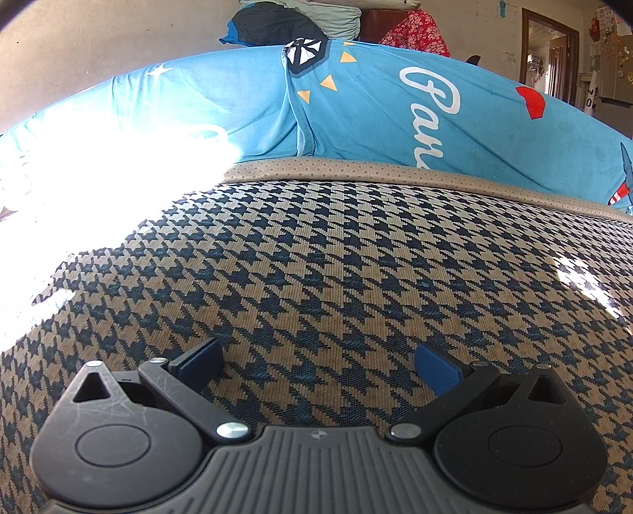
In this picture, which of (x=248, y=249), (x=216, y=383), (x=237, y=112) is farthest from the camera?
(x=237, y=112)

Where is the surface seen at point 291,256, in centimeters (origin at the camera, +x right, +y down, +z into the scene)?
(-1.8, -1.2, 20.3)

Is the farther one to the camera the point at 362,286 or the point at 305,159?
the point at 305,159

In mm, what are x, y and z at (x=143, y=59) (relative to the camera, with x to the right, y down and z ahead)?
(-627, -772, 705)

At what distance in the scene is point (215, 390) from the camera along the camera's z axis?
0.424 ft

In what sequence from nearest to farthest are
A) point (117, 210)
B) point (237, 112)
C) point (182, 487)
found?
point (182, 487) → point (117, 210) → point (237, 112)

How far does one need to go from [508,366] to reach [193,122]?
0.40 metres

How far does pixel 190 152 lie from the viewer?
0.33 m

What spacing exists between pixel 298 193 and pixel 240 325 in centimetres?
16.6

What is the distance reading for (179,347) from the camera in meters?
0.15

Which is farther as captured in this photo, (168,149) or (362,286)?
(168,149)

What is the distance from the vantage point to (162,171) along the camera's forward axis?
13.02 inches

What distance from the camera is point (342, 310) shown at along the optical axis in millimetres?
168

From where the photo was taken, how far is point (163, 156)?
33.0 centimetres

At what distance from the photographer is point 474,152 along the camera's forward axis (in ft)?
1.04

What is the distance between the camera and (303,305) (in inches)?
6.74

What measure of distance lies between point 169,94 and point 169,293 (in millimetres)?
293

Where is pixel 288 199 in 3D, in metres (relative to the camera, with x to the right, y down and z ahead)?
(-0.028, -0.070, 0.270)

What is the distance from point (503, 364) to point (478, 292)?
57 mm

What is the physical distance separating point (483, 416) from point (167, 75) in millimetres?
449

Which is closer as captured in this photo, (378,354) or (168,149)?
(378,354)

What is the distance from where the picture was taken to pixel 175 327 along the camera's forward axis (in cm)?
15.6

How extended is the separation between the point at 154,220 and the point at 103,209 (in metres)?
0.10
